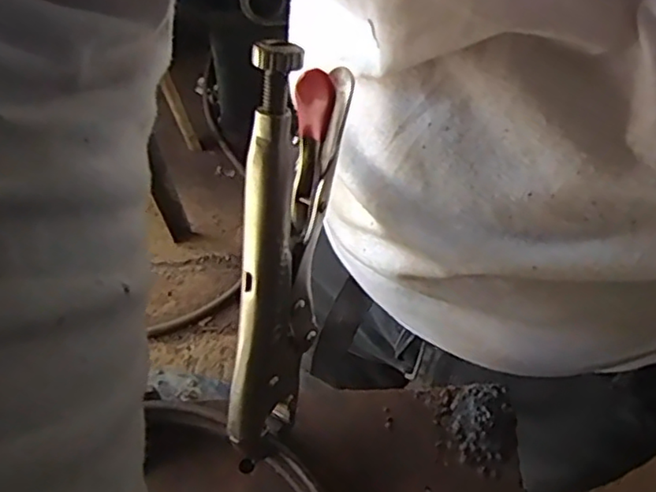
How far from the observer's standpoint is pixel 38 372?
11.1 cm

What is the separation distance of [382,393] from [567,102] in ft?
0.599

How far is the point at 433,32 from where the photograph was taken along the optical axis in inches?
7.24

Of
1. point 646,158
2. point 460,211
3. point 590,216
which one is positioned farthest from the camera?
point 460,211

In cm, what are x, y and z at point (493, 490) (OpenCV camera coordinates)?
(7.8, 11.5, 29.2)

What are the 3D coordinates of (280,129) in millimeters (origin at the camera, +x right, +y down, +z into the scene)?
(-16, -38, 202)

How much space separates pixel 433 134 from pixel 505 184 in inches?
1.27

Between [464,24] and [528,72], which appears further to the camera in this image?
[528,72]

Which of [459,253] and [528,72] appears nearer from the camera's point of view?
[528,72]

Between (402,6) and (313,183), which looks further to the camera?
(313,183)

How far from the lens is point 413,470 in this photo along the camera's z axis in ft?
0.984

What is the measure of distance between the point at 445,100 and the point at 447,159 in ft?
0.070

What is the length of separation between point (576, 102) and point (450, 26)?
0.163ft

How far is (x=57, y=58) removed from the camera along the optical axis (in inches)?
5.21

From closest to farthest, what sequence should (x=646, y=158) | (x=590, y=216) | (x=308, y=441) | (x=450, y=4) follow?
(x=450, y=4), (x=646, y=158), (x=590, y=216), (x=308, y=441)

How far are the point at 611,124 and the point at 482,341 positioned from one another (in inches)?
4.91

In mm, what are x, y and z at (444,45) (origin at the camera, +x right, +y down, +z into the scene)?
(35, -61, 187)

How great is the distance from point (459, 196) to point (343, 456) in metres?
0.147

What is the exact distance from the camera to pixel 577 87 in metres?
0.195

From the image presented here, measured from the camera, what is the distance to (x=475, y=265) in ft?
0.745

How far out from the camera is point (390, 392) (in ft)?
1.058

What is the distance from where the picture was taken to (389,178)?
253 millimetres

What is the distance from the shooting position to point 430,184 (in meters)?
0.237
